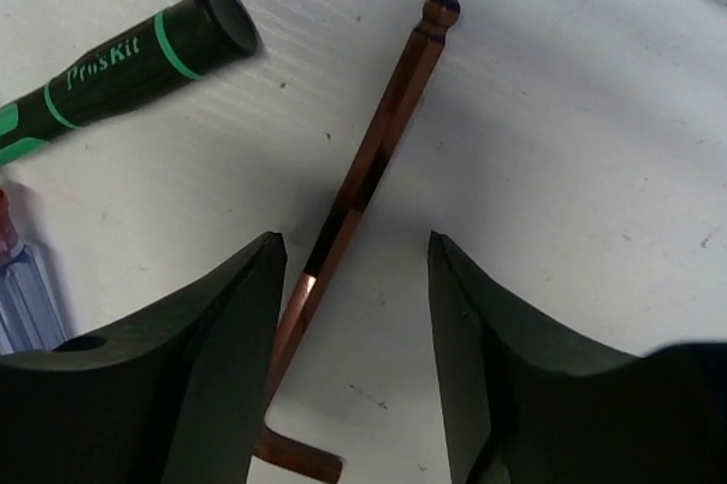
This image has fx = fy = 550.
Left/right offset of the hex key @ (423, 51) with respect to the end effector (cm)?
right 1.6 cm
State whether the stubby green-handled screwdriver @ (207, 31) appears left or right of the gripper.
left
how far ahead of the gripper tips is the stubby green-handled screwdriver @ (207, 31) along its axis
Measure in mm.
13 mm
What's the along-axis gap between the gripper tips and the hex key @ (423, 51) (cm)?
2.0 cm
